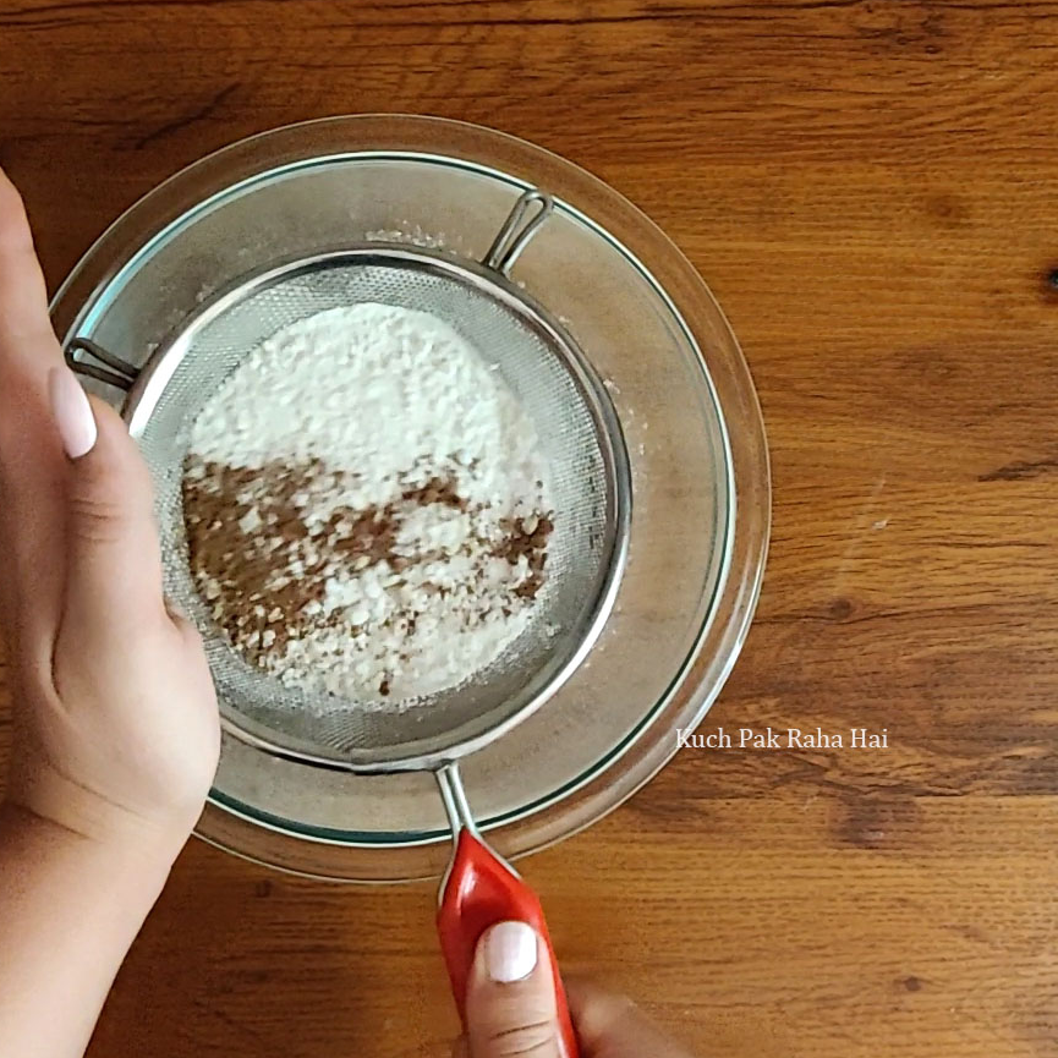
The 3D distance between the glass bowl at (650, 401) and the metal sieve at (569, 546) comes to 47 mm.
Looking through the camera, the metal sieve at (569, 546) is about 547 mm away.
The picture puts the sieve metal rim at a depth of 533 mm.
The glass bowl appears at a camera distance of 553 mm.
Measured from the camera, point (949, 735) is 555 mm away.
